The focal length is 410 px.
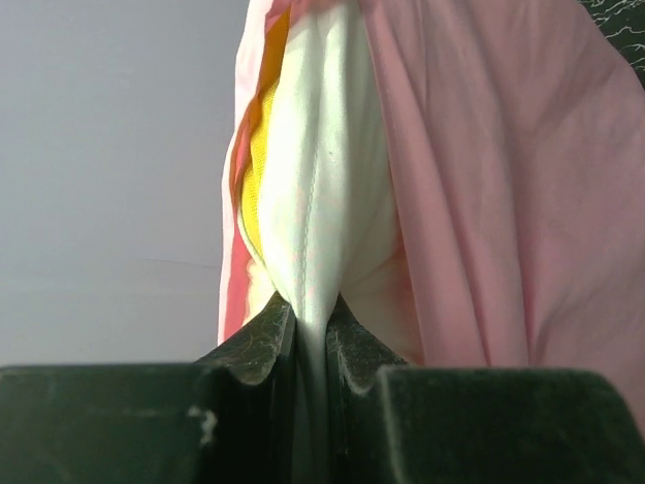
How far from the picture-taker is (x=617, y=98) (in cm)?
22.9

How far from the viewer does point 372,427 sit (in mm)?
31

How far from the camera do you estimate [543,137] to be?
8.15 inches

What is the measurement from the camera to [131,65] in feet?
1.650

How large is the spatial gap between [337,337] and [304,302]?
0.019m

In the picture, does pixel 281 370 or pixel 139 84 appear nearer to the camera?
pixel 281 370

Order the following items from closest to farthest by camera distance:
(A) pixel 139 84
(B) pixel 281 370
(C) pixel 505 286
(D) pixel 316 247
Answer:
1. (B) pixel 281 370
2. (D) pixel 316 247
3. (C) pixel 505 286
4. (A) pixel 139 84

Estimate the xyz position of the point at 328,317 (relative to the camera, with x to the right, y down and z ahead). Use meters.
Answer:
(0.002, 0.020, 0.108)

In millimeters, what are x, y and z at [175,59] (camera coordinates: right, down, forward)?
(-190, -237, 521)

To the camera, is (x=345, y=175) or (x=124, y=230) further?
(x=124, y=230)

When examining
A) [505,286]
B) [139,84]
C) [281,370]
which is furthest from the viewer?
[139,84]

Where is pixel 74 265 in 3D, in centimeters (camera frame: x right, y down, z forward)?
(-30.9, 3.0, 49.6)

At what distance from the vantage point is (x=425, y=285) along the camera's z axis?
15.7 centimetres

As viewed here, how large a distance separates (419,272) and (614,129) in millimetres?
164

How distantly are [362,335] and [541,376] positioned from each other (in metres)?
0.063

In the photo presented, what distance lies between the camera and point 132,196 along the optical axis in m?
0.516

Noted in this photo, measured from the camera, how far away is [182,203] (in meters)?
0.540

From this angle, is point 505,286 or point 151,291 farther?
point 151,291

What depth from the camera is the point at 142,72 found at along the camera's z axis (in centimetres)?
50.9

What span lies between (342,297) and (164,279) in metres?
0.467

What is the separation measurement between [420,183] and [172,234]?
1.495 feet

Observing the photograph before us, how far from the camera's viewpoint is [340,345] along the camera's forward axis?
0.089 metres

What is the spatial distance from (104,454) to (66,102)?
0.569m
